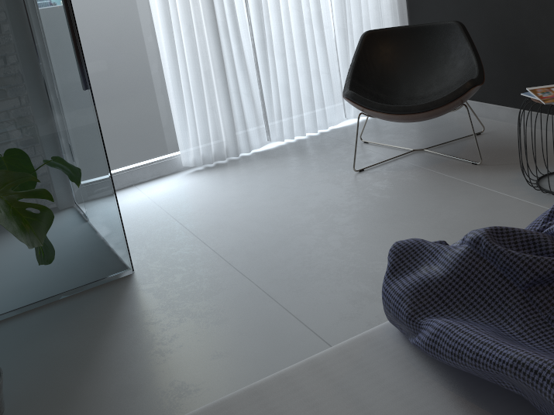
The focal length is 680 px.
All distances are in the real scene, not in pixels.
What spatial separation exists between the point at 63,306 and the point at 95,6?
1.86 m

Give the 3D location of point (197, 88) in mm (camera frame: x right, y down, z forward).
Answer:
(-486, -730, 4159)

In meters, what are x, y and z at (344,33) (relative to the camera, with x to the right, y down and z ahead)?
(0.45, -1.17, 4.52)

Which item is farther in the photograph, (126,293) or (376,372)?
(126,293)

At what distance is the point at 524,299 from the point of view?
4.37 ft

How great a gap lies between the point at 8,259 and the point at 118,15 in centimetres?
177

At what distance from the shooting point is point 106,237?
2.96 meters

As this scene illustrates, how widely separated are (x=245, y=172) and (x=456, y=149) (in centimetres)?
125

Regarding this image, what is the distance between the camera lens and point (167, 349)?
8.02 feet

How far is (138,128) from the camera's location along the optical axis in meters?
4.19

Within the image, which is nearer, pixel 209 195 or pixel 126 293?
pixel 126 293

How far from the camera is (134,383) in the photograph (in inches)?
90.0

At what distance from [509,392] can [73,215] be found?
204 cm

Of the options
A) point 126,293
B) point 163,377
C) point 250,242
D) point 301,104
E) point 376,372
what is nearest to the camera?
point 376,372

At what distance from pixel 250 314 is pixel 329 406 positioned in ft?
4.08

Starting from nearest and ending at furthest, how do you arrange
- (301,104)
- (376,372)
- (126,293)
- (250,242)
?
(376,372), (126,293), (250,242), (301,104)

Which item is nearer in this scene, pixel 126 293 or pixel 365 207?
pixel 126 293

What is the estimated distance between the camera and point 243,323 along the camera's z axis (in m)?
2.53

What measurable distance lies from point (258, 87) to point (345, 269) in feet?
6.28

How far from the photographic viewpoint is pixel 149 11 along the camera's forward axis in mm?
4020

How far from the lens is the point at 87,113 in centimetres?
277

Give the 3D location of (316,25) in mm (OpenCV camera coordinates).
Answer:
(261, -1205, 4437)

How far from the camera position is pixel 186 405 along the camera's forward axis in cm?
214
